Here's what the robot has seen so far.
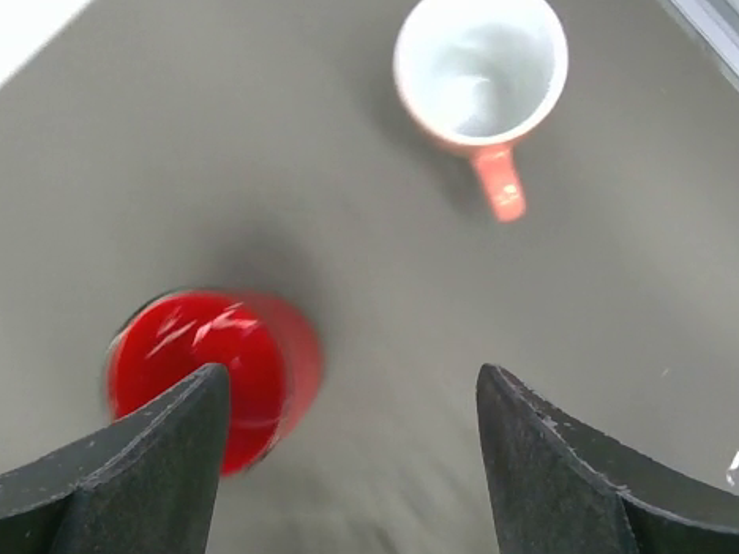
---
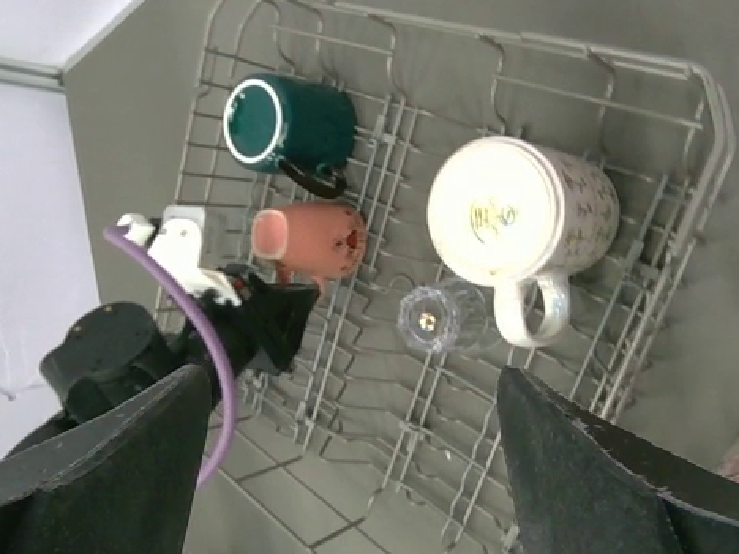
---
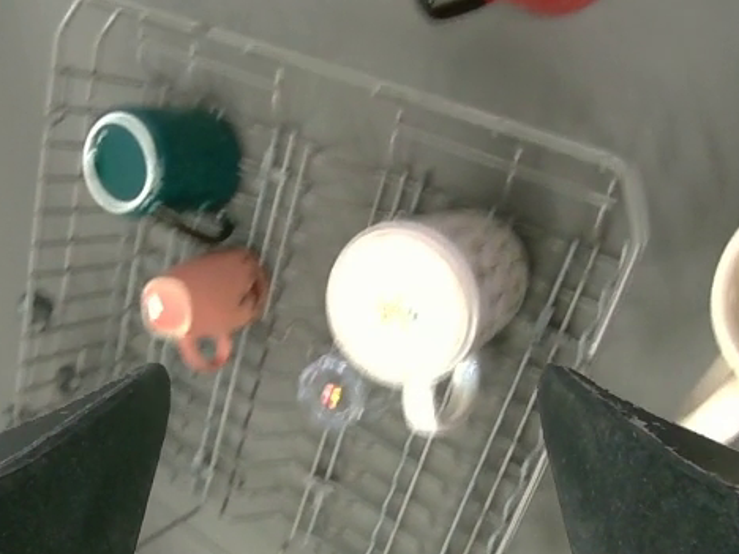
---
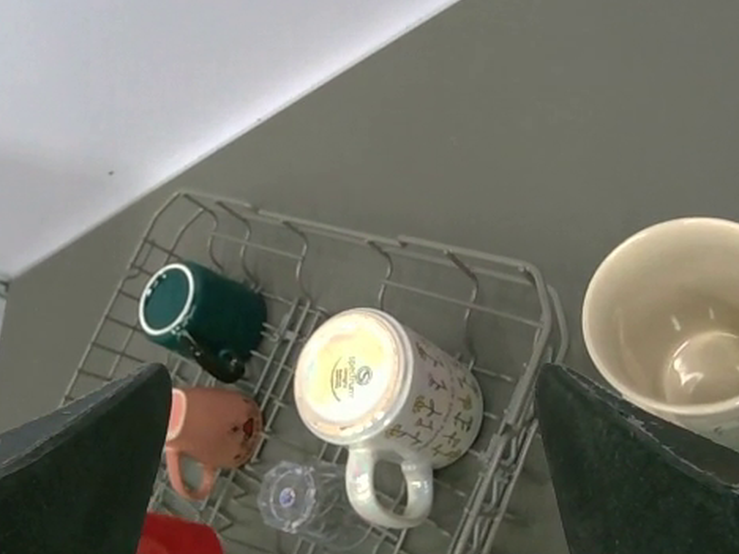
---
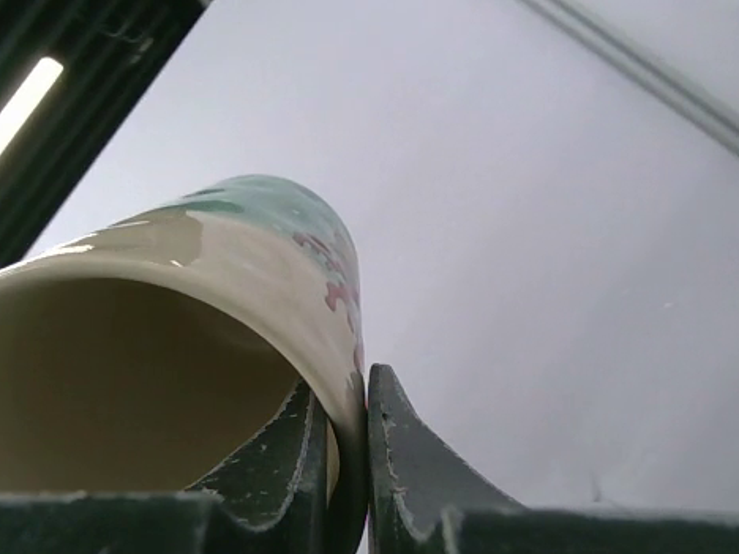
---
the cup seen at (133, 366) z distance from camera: 0.186 meters
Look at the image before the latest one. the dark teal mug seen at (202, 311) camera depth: 0.553 meters
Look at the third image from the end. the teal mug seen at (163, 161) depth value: 0.445 meters
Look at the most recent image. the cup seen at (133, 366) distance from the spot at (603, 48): 0.766 meters
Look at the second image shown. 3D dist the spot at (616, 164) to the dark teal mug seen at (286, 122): 0.257 meters
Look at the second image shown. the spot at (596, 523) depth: 0.086 meters
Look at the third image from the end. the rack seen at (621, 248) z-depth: 0.386 meters
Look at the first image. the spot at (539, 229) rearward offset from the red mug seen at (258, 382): 0.055 meters
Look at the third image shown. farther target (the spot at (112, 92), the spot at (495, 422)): the spot at (112, 92)
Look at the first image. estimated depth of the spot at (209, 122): 0.364 meters
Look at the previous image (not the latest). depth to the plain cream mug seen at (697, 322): 0.375 meters
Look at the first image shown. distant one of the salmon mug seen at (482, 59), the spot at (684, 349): the spot at (684, 349)
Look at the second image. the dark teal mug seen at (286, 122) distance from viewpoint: 0.509 meters
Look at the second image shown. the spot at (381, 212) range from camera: 0.564 meters
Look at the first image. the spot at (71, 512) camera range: 0.067 meters
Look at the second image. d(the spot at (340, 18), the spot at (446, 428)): 0.389 meters
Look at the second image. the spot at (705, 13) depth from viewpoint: 0.398 meters
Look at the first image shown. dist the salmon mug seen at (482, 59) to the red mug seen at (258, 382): 0.173 meters
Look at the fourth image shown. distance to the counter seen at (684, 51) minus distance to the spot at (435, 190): -0.084 meters
